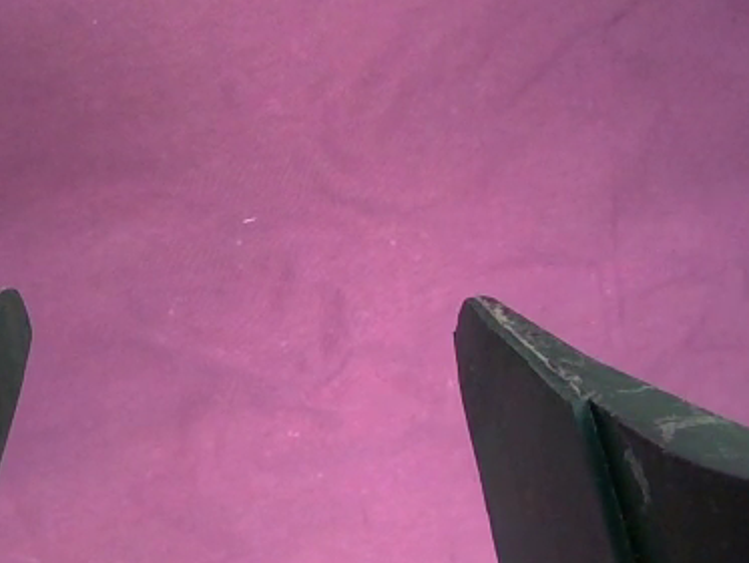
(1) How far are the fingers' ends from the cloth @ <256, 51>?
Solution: 11.7cm
